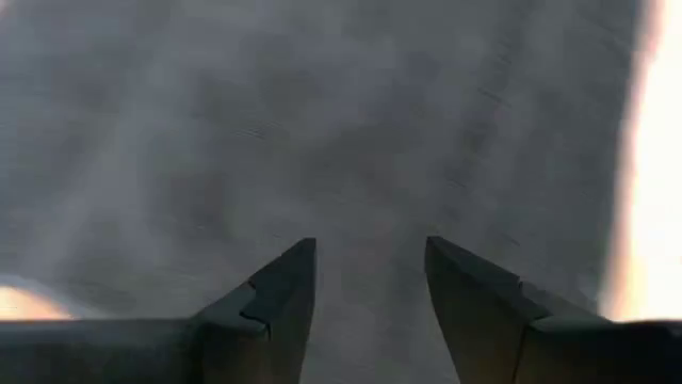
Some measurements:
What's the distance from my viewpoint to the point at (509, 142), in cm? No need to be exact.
around 22 centimetres
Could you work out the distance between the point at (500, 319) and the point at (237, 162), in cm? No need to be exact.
around 17 centimetres
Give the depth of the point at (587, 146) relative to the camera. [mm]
around 227 millimetres
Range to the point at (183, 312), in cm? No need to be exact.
around 18 centimetres
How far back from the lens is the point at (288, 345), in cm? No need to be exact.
around 7 centimetres
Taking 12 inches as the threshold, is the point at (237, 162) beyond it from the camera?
no
